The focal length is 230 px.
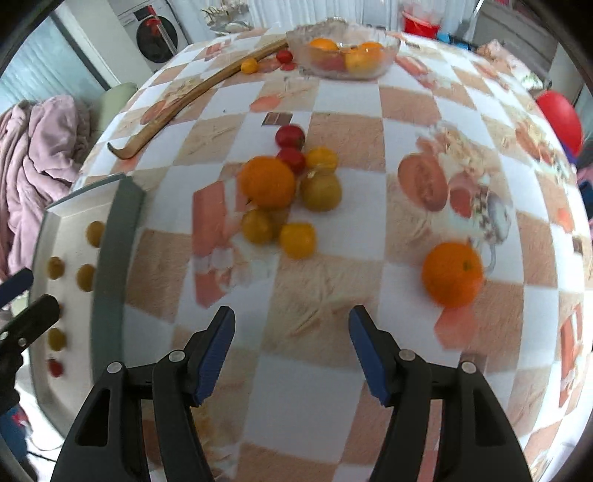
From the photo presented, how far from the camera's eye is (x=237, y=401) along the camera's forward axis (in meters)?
0.119

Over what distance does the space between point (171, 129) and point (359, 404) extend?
313 mm

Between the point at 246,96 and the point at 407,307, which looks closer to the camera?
the point at 407,307

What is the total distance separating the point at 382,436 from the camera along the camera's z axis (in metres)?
0.097

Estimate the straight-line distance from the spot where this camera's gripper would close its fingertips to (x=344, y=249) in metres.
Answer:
0.051

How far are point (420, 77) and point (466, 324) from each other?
27.5 centimetres

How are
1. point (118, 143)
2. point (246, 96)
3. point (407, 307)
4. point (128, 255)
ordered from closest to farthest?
point (407, 307), point (128, 255), point (246, 96), point (118, 143)

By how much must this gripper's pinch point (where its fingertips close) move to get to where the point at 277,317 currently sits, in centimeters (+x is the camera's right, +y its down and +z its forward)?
(-0.9, 0.2, 0.3)

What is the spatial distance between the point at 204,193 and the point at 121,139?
0.221 meters

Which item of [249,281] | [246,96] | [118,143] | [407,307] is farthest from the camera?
[118,143]

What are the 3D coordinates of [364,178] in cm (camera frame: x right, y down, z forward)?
(5.2, -5.3, 15.0)

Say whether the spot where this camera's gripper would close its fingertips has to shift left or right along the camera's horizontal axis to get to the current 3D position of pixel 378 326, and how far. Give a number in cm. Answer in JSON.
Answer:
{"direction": "right", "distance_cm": 5.0}

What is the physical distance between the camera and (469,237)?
0.124m

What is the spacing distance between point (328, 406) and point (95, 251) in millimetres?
246

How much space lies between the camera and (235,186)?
16.6 cm

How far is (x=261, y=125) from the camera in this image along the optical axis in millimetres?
184

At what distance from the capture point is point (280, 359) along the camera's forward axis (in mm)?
124

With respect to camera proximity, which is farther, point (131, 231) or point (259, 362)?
point (131, 231)

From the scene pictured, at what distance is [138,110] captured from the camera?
0.251m

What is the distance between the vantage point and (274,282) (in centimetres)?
13.9

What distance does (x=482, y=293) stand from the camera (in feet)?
0.366

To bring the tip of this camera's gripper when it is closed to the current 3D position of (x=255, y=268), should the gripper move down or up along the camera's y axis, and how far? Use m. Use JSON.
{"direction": "up", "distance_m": 0.027}

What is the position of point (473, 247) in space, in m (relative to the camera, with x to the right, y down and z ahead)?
(0.128, -0.004, 0.122)

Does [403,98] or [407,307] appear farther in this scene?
[403,98]

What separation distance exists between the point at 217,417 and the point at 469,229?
218 mm

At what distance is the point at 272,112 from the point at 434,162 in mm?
152

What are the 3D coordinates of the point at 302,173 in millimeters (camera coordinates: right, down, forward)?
(8, -55, 150)
